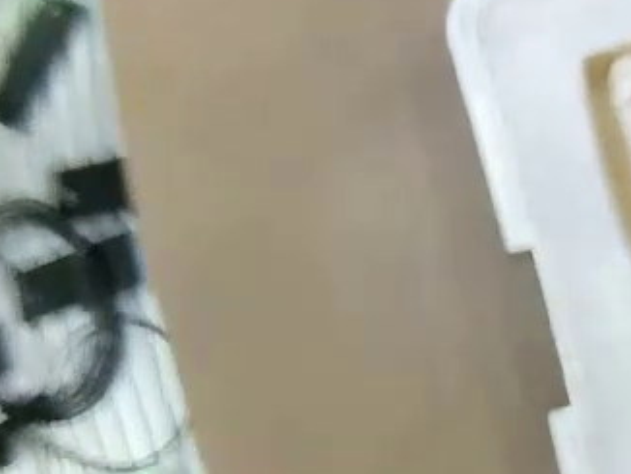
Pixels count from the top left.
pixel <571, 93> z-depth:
16 inches
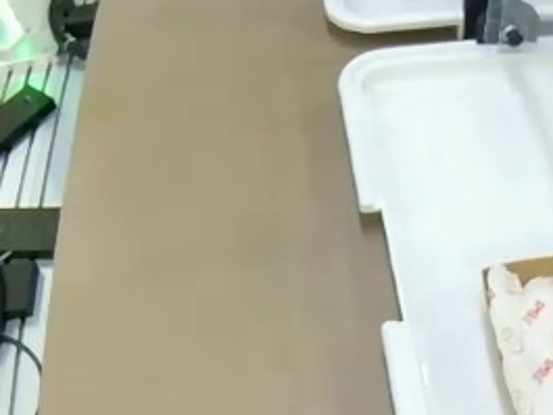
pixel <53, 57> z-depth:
39 inches
